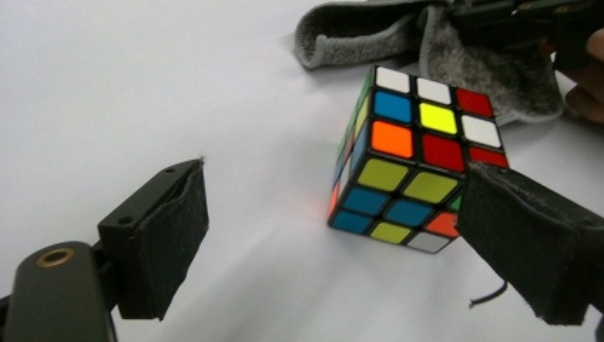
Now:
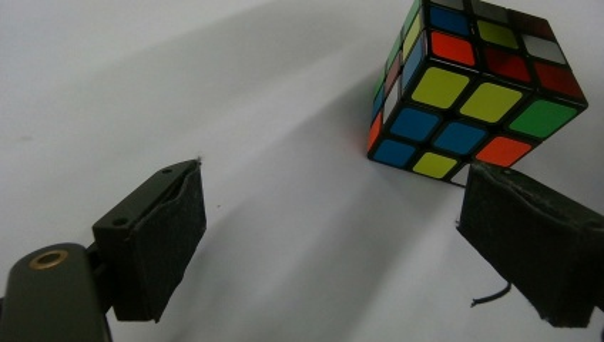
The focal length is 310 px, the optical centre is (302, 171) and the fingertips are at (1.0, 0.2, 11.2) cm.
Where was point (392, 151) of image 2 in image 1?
[349, 221]
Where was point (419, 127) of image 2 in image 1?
[370, 203]
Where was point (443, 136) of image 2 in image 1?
[393, 211]
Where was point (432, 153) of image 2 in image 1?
[386, 223]
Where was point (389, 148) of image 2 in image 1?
[346, 218]
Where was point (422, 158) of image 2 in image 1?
[378, 227]
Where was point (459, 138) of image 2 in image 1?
[408, 213]
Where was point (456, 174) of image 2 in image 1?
[412, 240]
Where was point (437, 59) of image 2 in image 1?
[377, 152]
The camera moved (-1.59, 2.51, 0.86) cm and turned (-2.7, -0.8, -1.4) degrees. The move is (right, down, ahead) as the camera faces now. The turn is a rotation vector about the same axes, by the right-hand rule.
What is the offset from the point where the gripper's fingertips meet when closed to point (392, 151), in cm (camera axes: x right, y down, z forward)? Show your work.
In image 1: (349, 221)
Lens distortion: small
Without the rotation = (349, 221) rotated by (2.7, 0.8, 1.4) degrees = (352, 207)
Shift in y = 207 - 151 = 56 px
Pixels from centre = 207 - 171 = 36 px
Depth = (focal length * move down - pixels from centre * move ahead) / shift = (310 * 2.51 - 36 * 0.86) / 56 = (778.1 - 30.96) / 56 = 747.14 / 56 = 13.3 cm
Right of the camera = (x - centre x) * depth / focal length = (392 - 302) * 13.3 / 310 = 3.9 cm
Down from the camera = (y - centre y) * depth / focal length = (151 - 171) * 13.3 / 310 = -0.9 cm
From the fingertips = (right, down, depth) - fingertips = (3.9, -0.9, 13.3) - (1.0, 0.2, 11.2) = (2.9, -1.1, 2.1) cm
Is that point where the fingertips would close? no
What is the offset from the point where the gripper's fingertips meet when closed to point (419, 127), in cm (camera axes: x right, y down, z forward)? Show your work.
In image 1: (370, 203)
Lens distortion: small
Without the rotation = (370, 203) rotated by (2.7, 0.8, 1.4) degrees = (374, 190)
Shift in y = 190 - 127 = 63 px
Pixels from centre = 190 - 171 = 19 px
Depth = (focal length * move down - pixels from centre * move ahead) / shift = (310 * 2.51 - 19 * 0.86) / 63 = (778.1 - 16.34) / 63 = 761.76 / 63 = 12.1 cm
Right of the camera = (x - centre x) * depth / focal length = (419 - 302) * 12.1 / 310 = 4.6 cm
Down from the camera = (y - centre y) * depth / focal length = (127 - 171) * 12.1 / 310 = -1.7 cm
From the fingertips = (right, down, depth) - fingertips = (4.6, -1.7, 12.1) - (1.0, 0.2, 11.2) = (3.6, -1.9, 0.9) cm
Is that point where the fingertips would close? maybe
